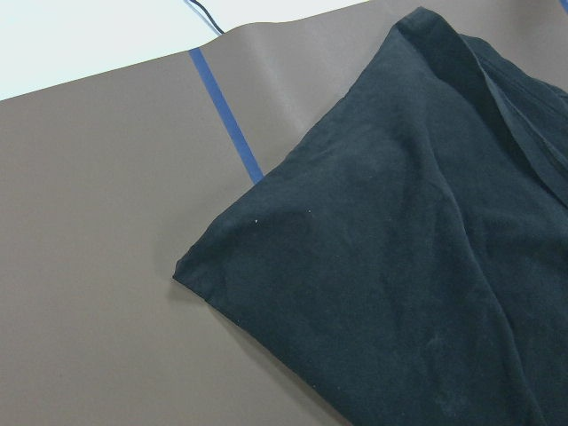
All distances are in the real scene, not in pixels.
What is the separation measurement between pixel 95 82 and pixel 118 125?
45mm

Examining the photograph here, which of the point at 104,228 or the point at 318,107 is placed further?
the point at 318,107

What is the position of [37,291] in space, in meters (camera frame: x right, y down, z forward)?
(-0.164, 0.051, 0.273)

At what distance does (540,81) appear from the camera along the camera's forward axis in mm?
403

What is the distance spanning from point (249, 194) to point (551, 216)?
0.813ft

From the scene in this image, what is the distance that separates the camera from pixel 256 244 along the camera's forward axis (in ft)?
0.956

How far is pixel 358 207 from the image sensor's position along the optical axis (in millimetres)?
318

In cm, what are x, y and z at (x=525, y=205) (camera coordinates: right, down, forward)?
(19.7, -0.8, 33.7)

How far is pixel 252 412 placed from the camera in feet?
0.867

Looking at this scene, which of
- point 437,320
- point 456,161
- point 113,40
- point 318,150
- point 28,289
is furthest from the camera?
point 113,40

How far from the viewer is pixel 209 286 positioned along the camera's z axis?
0.936ft

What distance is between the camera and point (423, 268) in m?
0.311

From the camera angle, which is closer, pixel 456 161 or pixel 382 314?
pixel 382 314

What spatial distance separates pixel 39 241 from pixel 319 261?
0.196 meters

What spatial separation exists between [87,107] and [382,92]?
24.5 centimetres

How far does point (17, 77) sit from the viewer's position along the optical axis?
1.459 feet

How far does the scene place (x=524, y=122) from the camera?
14.65 inches

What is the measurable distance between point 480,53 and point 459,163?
0.126 m

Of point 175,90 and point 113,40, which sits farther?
point 113,40

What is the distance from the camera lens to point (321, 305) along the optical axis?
0.288 m

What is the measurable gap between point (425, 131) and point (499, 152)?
69mm

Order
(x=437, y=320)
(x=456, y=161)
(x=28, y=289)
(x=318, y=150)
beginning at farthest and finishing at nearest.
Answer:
(x=456, y=161) → (x=318, y=150) → (x=437, y=320) → (x=28, y=289)

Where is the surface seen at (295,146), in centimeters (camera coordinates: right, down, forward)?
(0.9, -5.6, 34.0)
